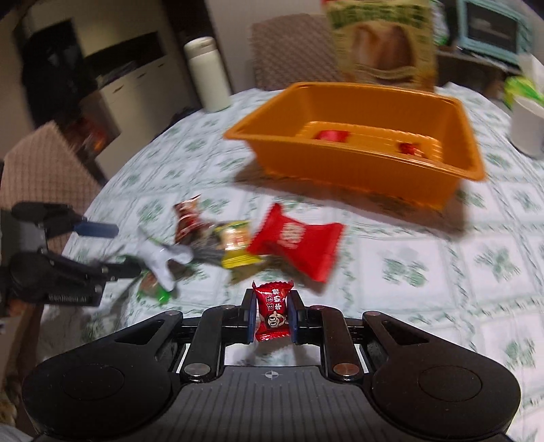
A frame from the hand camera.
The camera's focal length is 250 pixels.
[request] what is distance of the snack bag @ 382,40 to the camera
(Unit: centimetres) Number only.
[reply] 30.8
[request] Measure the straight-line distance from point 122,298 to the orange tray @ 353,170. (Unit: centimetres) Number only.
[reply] 27.7
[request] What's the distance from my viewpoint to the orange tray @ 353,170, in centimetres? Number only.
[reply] 24.0
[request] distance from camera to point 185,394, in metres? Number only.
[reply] 0.047
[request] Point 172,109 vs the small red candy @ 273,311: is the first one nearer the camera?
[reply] no
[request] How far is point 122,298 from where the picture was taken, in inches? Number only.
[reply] 9.3
